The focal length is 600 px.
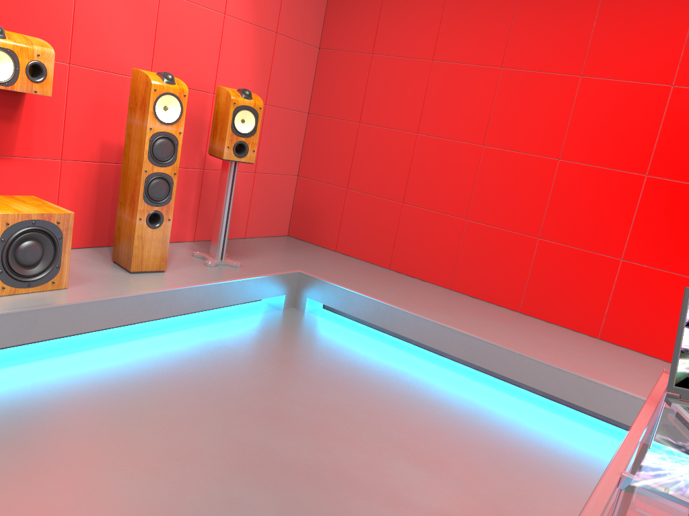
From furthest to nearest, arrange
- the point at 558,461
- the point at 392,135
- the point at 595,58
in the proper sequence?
the point at 392,135 > the point at 595,58 > the point at 558,461

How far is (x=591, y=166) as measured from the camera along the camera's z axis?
3.55 m

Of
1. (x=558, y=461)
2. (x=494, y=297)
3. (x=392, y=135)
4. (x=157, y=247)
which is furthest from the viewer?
(x=392, y=135)

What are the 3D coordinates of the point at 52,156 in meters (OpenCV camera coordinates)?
(-1.54, -0.53, 3.15)

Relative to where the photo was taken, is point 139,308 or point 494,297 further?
point 494,297

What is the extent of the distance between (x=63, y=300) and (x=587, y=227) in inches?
114

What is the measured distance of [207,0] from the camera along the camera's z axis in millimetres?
3666

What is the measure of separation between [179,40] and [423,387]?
8.10 ft

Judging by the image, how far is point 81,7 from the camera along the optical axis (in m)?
3.06

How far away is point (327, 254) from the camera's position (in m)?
4.49

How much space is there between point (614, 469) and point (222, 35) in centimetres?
353

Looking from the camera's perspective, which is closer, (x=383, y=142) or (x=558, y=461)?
(x=558, y=461)

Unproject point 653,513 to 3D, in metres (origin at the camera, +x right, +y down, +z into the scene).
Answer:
(0.50, 0.41, 0.96)

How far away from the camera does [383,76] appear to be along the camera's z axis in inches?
170

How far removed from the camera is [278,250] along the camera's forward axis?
4.34 metres

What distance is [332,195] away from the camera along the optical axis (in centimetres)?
465

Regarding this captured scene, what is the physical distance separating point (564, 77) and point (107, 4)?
8.65ft

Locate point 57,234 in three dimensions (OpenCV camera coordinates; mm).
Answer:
(-1265, -105, 2630)

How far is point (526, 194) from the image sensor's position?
12.4 feet

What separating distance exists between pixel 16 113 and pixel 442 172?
101 inches

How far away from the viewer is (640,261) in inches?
135

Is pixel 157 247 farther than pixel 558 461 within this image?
Yes

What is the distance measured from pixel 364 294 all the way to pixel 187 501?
1.93 meters
